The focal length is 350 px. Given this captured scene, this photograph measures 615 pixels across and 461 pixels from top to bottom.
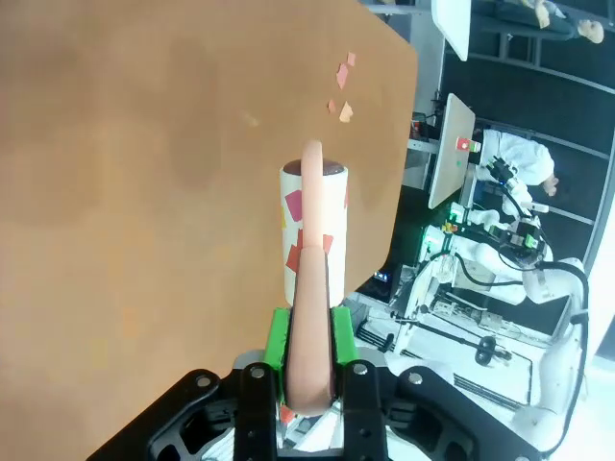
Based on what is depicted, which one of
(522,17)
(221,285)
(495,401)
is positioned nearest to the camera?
(221,285)

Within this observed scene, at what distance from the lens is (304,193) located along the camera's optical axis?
0.188m

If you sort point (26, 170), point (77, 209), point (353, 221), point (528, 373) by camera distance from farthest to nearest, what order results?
point (528, 373)
point (353, 221)
point (77, 209)
point (26, 170)

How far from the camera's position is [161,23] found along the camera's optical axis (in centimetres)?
23.9

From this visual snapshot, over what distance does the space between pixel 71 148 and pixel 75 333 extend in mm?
157

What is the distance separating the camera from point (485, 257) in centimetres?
168.8

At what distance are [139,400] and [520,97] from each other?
4766 mm

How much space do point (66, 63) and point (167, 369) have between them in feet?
1.070

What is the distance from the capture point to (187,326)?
37.1 cm

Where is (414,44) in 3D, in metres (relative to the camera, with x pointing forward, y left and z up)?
(3.054, -1.098, 1.944)

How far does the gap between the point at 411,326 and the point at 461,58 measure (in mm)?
1607

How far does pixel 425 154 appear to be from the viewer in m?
2.430

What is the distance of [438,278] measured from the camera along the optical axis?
7.091 ft

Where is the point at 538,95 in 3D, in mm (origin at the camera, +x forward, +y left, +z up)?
(3418, -2900, 1755)

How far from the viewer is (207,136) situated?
0.326 meters

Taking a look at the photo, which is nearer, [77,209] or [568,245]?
[77,209]

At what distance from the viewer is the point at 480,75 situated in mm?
3805

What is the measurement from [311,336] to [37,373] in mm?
259

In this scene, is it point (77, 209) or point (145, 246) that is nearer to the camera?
point (77, 209)

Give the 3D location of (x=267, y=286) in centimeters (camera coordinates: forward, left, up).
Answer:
(49.3, 5.6, -7.3)

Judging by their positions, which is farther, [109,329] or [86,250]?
[109,329]

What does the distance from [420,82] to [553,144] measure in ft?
6.281

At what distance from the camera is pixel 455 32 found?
87.1 centimetres
